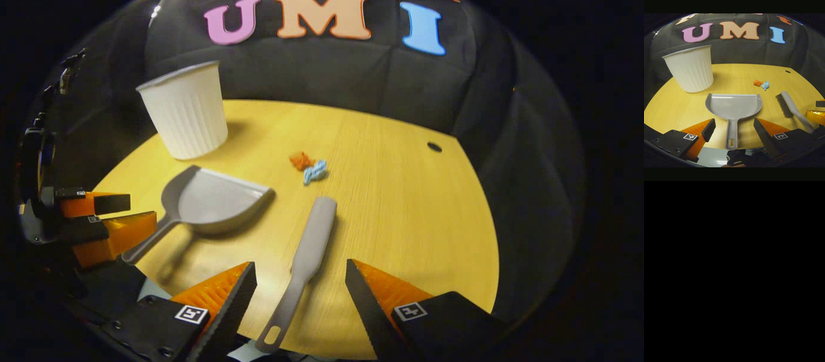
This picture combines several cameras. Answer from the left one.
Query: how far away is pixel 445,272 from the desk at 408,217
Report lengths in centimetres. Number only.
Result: 12.2
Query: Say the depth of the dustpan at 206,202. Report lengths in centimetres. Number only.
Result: 27.9
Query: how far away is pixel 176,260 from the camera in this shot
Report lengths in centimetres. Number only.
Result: 19.9
